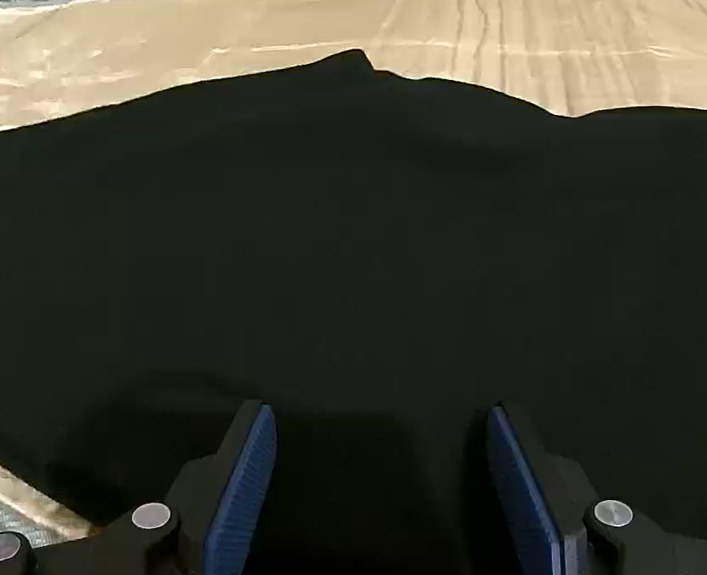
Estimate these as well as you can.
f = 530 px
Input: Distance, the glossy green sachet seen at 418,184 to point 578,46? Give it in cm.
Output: not in the image
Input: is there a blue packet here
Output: nope
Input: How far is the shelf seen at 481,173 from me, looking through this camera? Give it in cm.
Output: not in this picture
Input: Is the gold satin cloth seen at 551,42 farther from the camera than point 382,311, or is it the other way around?
Output: gold satin cloth seen at 551,42
